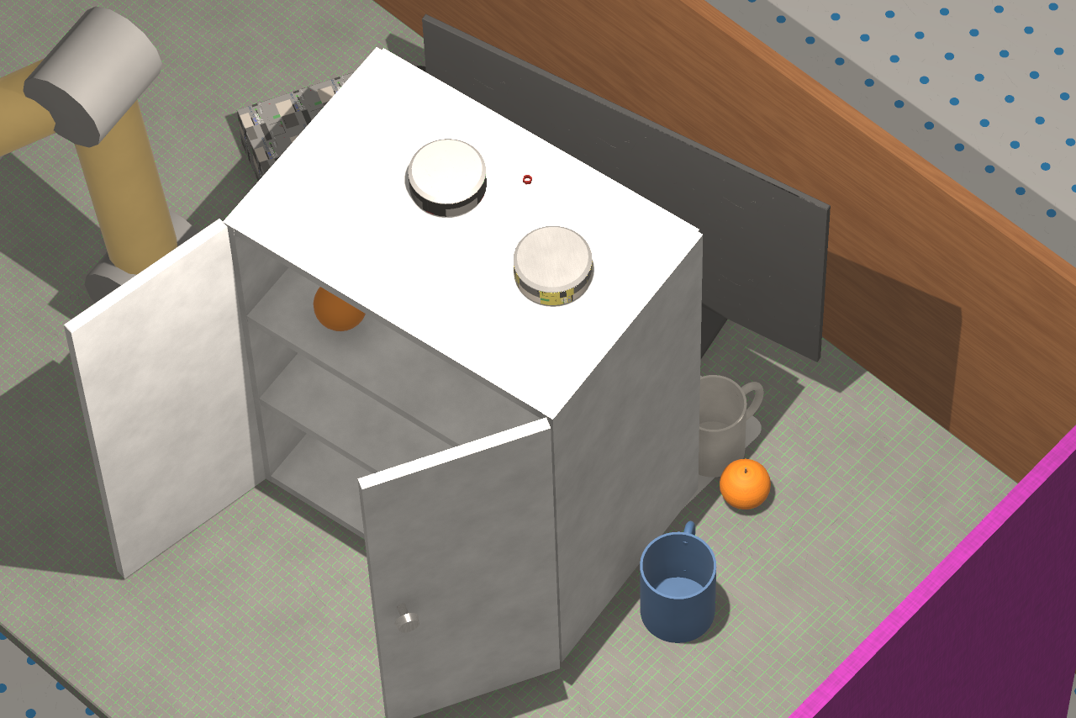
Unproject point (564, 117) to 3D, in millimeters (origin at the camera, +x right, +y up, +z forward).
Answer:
(31, 279, 5015)

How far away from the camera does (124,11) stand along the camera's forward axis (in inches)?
219.82

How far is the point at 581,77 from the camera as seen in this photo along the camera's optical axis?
224.55 inches

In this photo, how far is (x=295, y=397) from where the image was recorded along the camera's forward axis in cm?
504.8

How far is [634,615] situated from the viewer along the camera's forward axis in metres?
5.11

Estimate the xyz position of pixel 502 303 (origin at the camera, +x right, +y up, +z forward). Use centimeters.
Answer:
(-3.8, 6.0, 468.0)

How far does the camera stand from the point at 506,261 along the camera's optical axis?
4708 mm

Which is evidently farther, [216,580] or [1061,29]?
[1061,29]

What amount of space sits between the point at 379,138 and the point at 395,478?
1.420 ft

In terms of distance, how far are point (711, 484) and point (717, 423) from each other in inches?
3.26

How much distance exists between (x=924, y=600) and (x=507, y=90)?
78.8cm

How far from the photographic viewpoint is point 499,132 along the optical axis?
4.79 m

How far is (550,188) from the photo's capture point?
475.5 cm

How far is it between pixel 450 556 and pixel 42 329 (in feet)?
2.68

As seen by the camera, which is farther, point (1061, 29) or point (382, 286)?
point (1061, 29)

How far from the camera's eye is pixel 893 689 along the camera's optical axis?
4866 mm

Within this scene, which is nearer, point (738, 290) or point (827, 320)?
point (738, 290)

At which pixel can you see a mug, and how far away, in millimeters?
(677,586), 5126 millimeters
